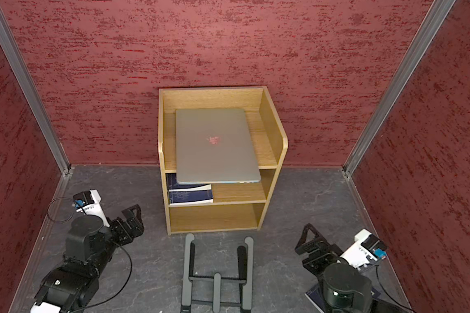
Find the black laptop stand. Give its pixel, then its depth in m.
(217, 291), 0.862 m
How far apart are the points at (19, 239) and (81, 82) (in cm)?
55.3
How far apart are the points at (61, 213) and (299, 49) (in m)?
0.971
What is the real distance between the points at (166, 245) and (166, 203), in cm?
20.0
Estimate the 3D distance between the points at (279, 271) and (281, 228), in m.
0.165
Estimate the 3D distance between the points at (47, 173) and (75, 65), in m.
0.432
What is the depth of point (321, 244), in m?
0.599
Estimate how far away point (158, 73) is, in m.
0.955
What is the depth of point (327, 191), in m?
1.158
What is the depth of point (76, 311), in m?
0.508
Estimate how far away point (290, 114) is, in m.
1.073
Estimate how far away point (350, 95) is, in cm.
102.0
